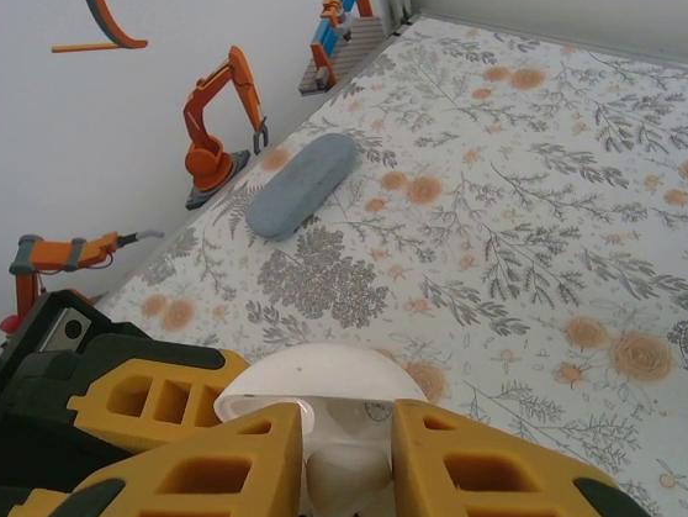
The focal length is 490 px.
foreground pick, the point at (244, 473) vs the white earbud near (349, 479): The point at (244, 473)
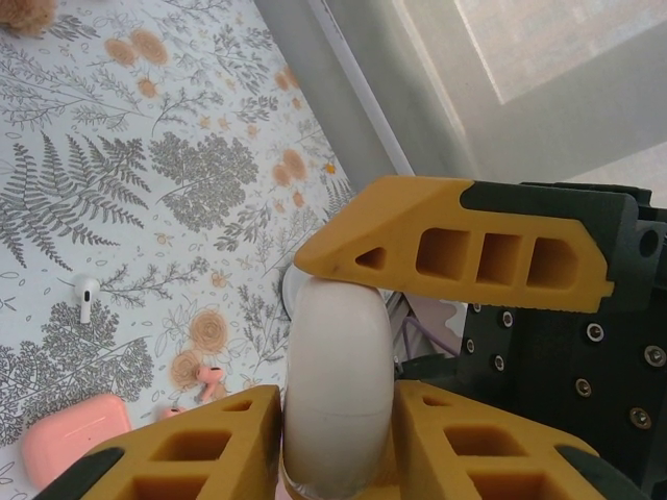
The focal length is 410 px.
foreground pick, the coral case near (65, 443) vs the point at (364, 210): The point at (364, 210)
